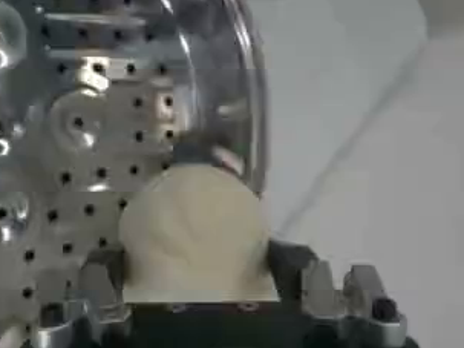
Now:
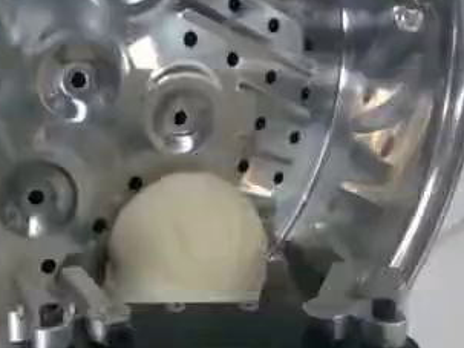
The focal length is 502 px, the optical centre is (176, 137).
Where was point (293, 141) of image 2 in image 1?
[168, 104]
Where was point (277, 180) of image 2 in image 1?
[169, 135]
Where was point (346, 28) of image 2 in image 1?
[173, 13]
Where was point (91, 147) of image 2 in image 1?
[23, 166]
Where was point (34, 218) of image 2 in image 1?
[5, 227]
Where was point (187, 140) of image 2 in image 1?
[90, 135]
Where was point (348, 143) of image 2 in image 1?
[212, 88]
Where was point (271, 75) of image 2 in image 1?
[130, 67]
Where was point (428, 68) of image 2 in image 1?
[221, 23]
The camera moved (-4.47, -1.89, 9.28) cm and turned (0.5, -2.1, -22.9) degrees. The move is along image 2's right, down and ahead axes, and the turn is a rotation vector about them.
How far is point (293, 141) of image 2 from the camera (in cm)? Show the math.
Match in image 1: (168, 104)
Lens distortion: small
With the camera's turn undone = (168, 104) rotated by (-0.5, 2.1, 22.9) degrees = (199, 111)
Shift in x = 199 − 293 = -94 px
Pixels from centre = 199 − 176 = 23 px
Depth = (focal length × move right − pixels from centre × move ahead) / shift = (502 × (-4.47) − 23 × 9.28) / (-94) = (-2243.94 − 213.44) / (-94) = -2457.38 / (-94) = 26.1 cm
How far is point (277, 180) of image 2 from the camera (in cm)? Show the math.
Match in image 1: (169, 135)
Lens distortion: small
With the camera's turn undone = (169, 135) rotated by (-0.5, 2.1, 22.9) degrees = (187, 140)
Shift in x = 187 − 277 = -90 px
Pixels from centre = 187 − 176 = 11 px
Depth = (focal length × move right − pixels from centre × move ahead) / shift = (502 × (-4.47) − 11 × 9.28) / (-90) = (-2243.94 − 102.08) / (-90) = -2346.02 / (-90) = 26.1 cm
